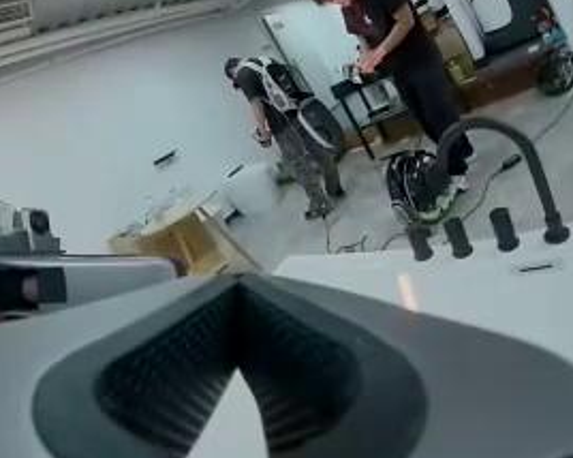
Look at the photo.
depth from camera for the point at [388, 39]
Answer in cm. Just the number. 141
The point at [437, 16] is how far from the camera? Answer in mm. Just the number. 2734
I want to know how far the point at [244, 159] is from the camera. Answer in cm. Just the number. 385
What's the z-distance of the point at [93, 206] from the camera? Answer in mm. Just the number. 2641
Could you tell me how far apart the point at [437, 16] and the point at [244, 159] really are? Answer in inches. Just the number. 108
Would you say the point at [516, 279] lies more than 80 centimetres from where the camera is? no
